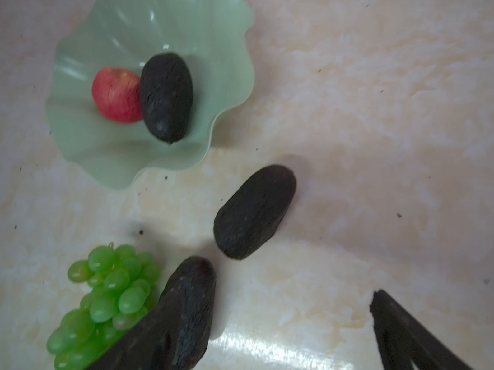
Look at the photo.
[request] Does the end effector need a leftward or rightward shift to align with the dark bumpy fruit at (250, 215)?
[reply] left
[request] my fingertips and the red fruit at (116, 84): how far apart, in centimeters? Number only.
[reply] 25.3
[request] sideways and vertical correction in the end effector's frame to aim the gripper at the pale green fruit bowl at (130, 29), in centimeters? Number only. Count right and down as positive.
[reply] -16.9, -13.0
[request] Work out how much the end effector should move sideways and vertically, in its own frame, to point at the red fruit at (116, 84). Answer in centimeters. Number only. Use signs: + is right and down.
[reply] -16.2, -7.6
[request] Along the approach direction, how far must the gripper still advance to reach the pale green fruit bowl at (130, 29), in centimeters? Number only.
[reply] 24.3
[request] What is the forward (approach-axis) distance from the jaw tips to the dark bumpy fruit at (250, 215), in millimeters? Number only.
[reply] 84
